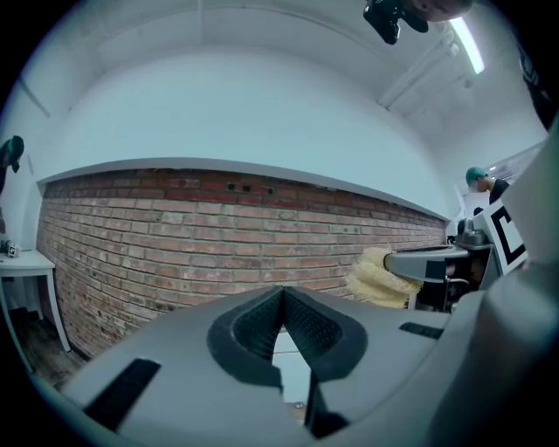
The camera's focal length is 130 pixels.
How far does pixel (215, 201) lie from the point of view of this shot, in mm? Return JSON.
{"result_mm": 563}

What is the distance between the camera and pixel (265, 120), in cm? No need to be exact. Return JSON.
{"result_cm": 54}

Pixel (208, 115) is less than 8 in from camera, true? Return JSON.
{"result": false}

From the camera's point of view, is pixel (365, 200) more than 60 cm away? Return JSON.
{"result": true}

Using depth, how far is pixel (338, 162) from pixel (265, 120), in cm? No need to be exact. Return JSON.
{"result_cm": 42}

